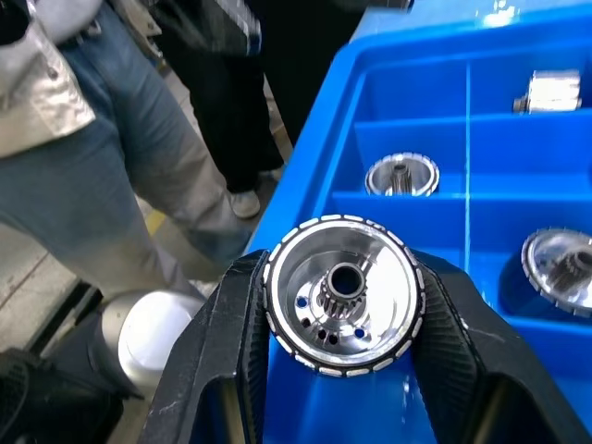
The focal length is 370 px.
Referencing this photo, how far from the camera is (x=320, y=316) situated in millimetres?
82

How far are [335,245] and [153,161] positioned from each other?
65.8 centimetres

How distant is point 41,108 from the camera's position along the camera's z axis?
38.3 cm

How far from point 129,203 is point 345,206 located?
19.89 inches

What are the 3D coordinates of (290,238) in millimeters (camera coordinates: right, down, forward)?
(0, 4, 86)

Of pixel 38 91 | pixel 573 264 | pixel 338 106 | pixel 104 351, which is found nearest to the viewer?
pixel 573 264

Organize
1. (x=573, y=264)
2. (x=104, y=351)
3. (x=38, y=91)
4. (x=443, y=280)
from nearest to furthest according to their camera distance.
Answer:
(x=443, y=280) → (x=573, y=264) → (x=104, y=351) → (x=38, y=91)

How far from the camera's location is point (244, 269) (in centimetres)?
8.4

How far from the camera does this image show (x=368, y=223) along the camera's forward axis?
0.087m

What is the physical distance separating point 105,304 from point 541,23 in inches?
13.70

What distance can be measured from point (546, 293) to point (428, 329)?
0.076m

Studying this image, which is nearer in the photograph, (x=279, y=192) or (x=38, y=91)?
(x=279, y=192)

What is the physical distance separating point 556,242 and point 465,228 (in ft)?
0.102

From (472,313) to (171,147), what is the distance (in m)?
0.691

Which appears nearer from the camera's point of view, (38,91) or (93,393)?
(93,393)

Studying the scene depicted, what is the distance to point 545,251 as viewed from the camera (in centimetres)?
13.2

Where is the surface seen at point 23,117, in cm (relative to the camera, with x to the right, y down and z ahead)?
(-28.1, -11.0, 37.8)

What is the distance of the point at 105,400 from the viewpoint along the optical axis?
297 mm

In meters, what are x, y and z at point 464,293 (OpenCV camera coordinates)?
(0.035, 0.014, 0.073)

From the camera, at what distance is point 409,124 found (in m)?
0.179

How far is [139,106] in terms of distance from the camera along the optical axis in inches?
22.81

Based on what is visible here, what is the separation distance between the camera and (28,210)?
1.510ft

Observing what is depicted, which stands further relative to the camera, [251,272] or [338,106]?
[338,106]
